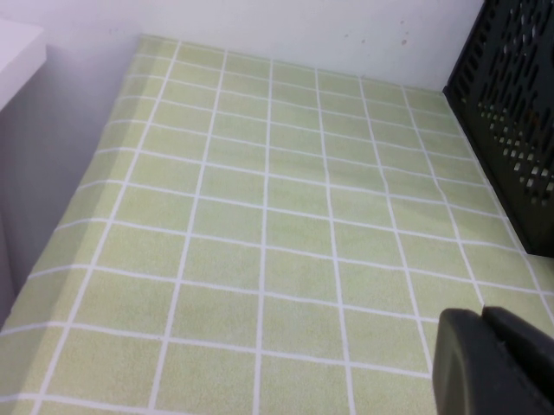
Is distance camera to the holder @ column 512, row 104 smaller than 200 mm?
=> No
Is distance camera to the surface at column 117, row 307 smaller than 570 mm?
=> Yes
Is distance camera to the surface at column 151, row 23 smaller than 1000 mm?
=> Yes
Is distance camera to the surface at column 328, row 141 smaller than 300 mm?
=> No
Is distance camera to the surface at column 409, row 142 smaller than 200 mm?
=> No
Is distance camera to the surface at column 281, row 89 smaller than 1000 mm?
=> Yes
